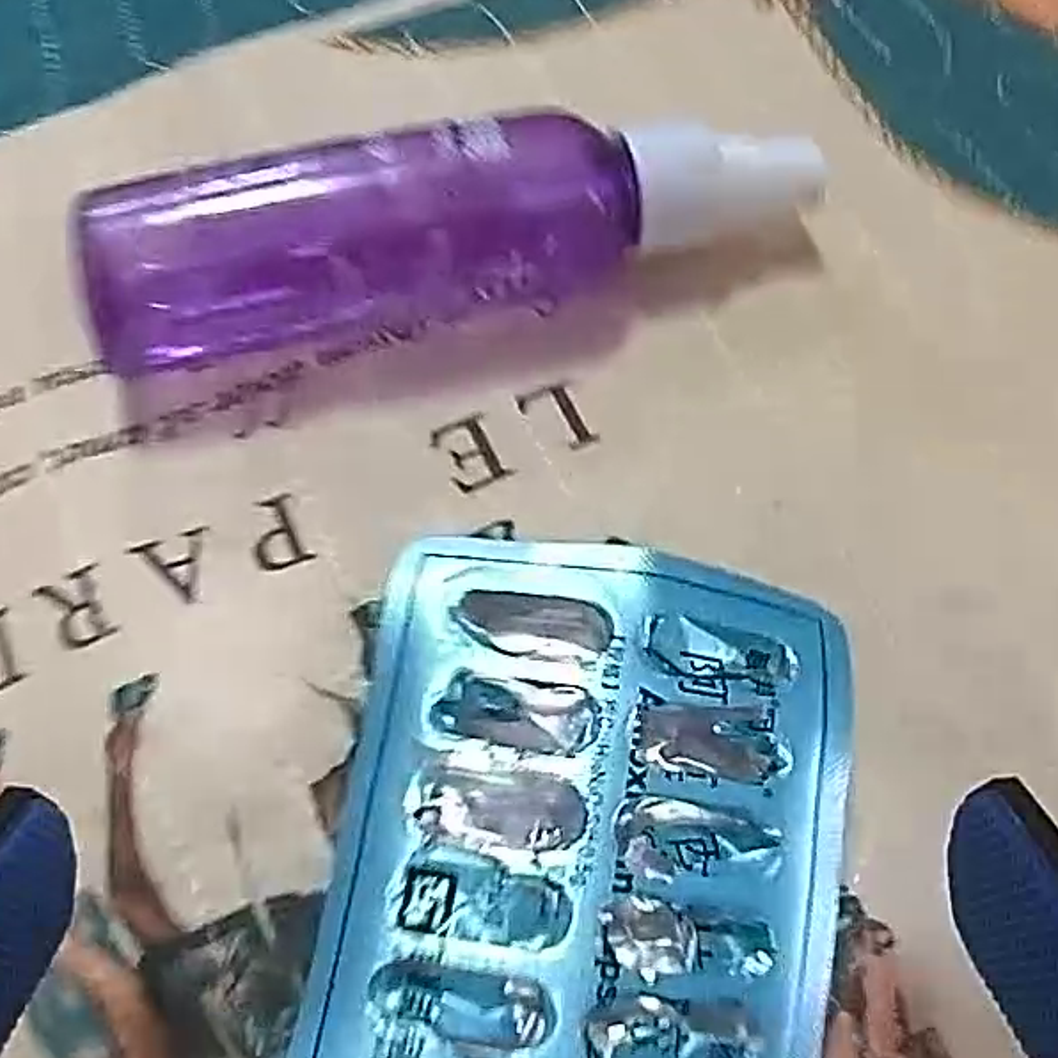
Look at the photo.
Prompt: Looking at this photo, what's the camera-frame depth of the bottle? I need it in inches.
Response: About 6.4 inches.

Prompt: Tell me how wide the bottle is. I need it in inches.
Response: About 1.2 inches.

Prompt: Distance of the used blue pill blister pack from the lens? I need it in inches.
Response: About 5.1 inches.

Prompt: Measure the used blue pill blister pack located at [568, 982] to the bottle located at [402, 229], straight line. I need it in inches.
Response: About 4.3 inches.

